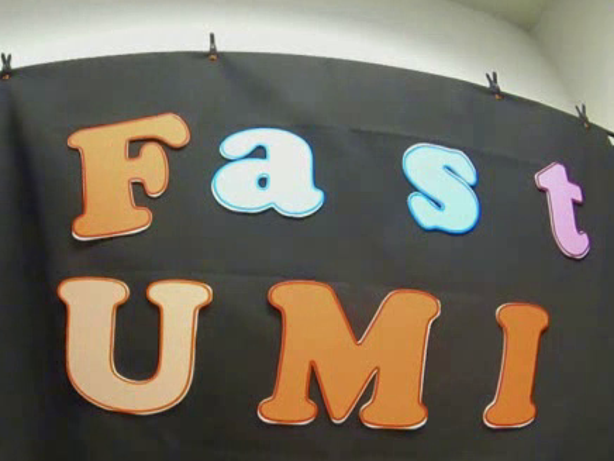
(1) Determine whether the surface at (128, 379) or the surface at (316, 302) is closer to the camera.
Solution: The surface at (128, 379), I think.
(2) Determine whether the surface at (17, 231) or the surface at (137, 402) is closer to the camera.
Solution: The surface at (137, 402), I think.
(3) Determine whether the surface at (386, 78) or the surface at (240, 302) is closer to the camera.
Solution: The surface at (240, 302), I think.
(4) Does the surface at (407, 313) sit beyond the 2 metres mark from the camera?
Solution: No
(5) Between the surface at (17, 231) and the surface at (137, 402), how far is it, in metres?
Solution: Around 0.510 metres, point to point.
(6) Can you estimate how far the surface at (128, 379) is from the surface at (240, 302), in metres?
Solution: ~0.270 metres
